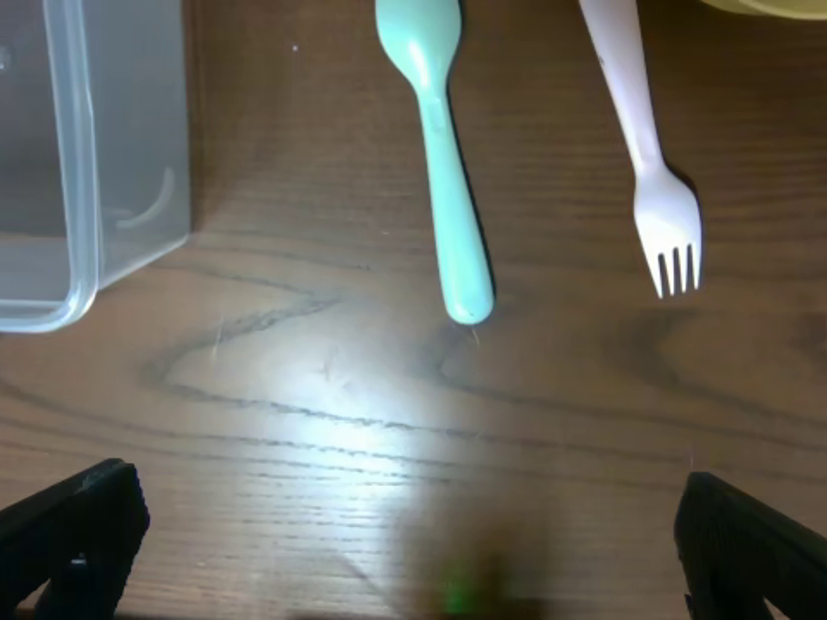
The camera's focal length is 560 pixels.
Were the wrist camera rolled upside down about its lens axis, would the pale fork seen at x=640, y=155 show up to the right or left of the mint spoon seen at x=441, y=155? Left
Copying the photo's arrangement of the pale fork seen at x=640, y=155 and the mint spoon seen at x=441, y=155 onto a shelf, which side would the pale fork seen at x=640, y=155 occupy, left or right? Right
